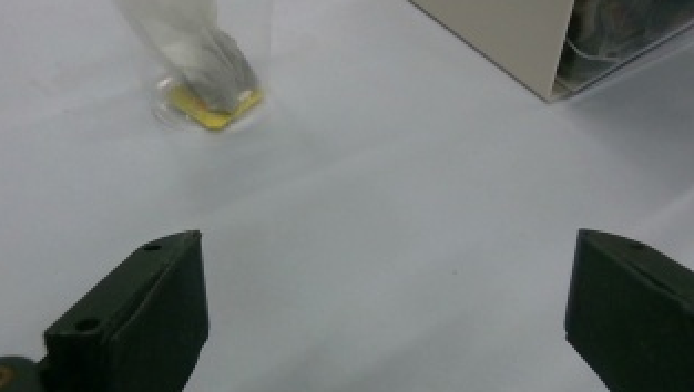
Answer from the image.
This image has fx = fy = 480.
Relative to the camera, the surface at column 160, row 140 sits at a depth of 0.187 metres.
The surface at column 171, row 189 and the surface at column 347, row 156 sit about 0.066 metres from each other.
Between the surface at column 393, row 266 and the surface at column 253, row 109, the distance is 0.091 metres.
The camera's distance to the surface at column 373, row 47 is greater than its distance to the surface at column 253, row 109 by 0.039 metres.
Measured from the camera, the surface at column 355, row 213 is 0.173 metres away.
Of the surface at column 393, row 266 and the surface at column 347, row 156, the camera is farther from the surface at column 347, row 156.
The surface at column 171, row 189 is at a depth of 0.172 metres.
